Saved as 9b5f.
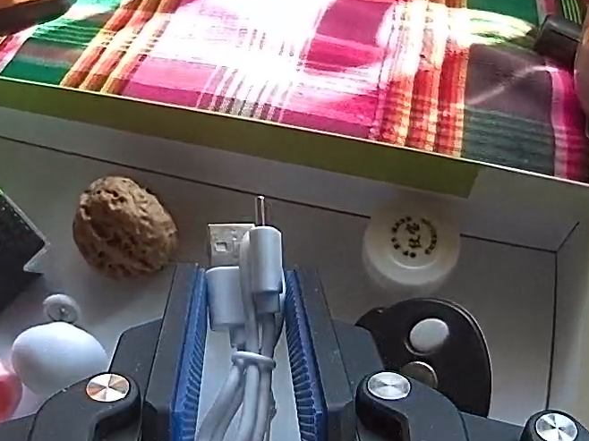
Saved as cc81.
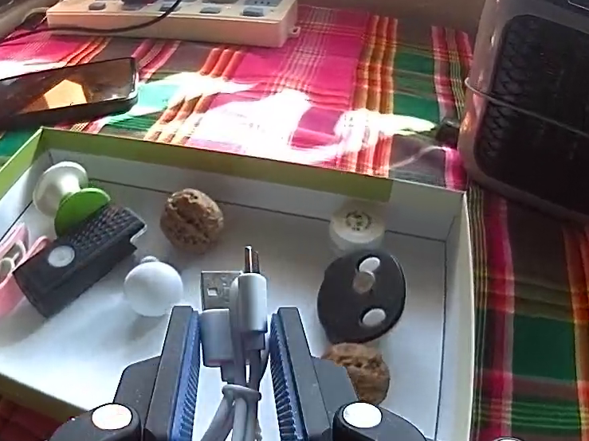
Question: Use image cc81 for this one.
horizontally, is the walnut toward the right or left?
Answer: left

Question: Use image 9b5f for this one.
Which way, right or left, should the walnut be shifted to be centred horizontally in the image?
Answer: right

